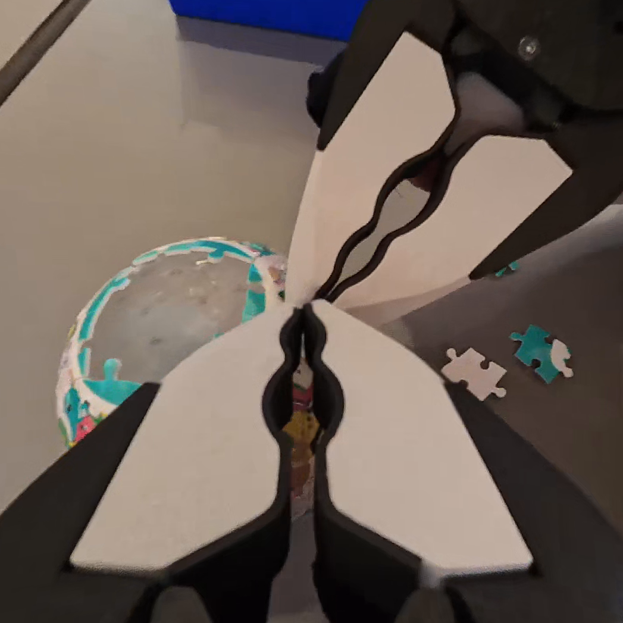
- which of the grey table at (16, 234) and the surface at (567, 105) does the camera see from farther away
= grey table at (16, 234)
- Distance of the surface at (353, 83) from the lens (centimeters)?
= 14.6
- How much extra depth does the surface at (585, 245) have over the surface at (367, 37) (centimeters)?
= 17.7
- Distance from camera: which is greater, the surface at (69, 481) or the surface at (361, 276)?
= surface at (361, 276)
- In this image, is the surface at (89, 235) over 20 centimetres away from the camera? Write 1 for yes and 0 for no.
= 1
